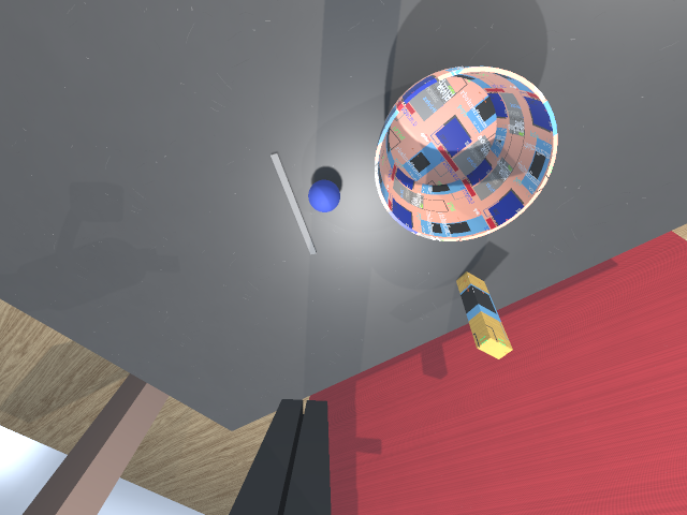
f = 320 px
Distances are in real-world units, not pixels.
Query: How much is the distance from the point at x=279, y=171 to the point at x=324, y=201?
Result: around 8 cm
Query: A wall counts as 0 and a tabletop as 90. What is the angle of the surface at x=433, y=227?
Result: around 2°
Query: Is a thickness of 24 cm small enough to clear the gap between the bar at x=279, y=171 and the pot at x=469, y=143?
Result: no
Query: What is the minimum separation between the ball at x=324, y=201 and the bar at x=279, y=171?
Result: around 3 cm
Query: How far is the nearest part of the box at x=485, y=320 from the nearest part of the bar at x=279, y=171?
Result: around 21 cm
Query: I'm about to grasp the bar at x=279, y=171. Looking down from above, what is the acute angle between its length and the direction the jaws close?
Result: around 72°
